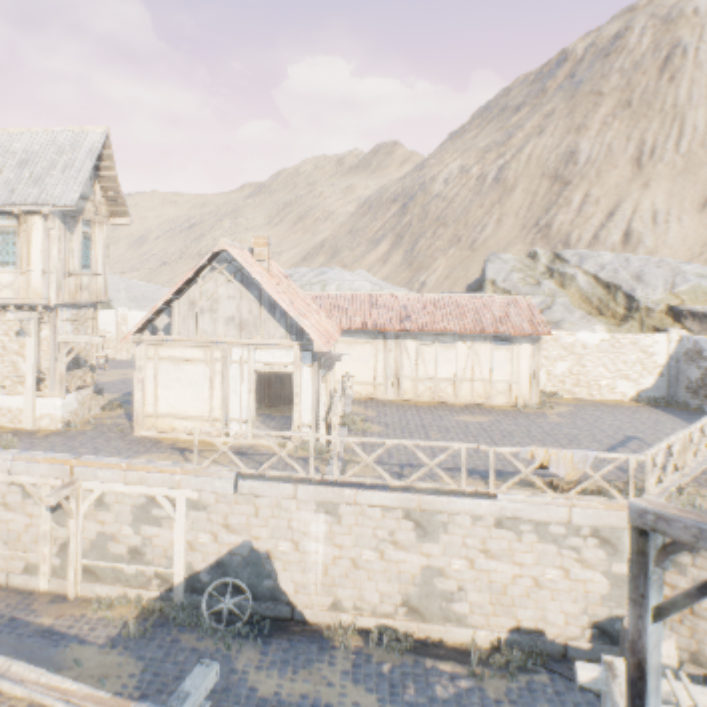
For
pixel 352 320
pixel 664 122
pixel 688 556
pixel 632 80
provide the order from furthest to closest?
pixel 632 80 > pixel 664 122 > pixel 352 320 > pixel 688 556

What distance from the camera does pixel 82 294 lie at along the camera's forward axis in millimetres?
20500

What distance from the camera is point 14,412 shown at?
1934 cm

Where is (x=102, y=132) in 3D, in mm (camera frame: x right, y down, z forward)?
(-8475, -7470, 19868)

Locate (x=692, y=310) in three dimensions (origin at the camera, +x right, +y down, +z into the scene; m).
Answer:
(14.77, -2.18, 31.80)

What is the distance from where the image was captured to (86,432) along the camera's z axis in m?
19.3

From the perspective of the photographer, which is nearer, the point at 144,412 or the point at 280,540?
the point at 280,540

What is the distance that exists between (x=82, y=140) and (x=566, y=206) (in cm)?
5239

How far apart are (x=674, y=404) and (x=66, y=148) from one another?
27.0m

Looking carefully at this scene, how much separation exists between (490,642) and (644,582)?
1090 cm

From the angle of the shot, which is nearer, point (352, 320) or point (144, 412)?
point (144, 412)

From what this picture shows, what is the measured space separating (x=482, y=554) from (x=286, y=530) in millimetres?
4476

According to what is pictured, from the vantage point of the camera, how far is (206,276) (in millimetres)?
18731

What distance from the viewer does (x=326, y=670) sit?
1425 centimetres

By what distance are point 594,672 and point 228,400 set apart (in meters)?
12.1

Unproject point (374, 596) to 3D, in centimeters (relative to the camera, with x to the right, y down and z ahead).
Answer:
(32, 559, 1597)

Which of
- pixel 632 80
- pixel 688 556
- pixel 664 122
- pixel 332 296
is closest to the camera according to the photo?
pixel 688 556

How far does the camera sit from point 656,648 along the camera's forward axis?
600cm

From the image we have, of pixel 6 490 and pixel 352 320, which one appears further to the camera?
pixel 352 320

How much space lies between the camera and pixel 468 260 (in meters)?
64.8

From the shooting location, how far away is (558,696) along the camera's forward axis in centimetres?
1438

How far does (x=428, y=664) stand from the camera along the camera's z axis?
14.9 meters

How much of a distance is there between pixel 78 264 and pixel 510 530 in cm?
1496
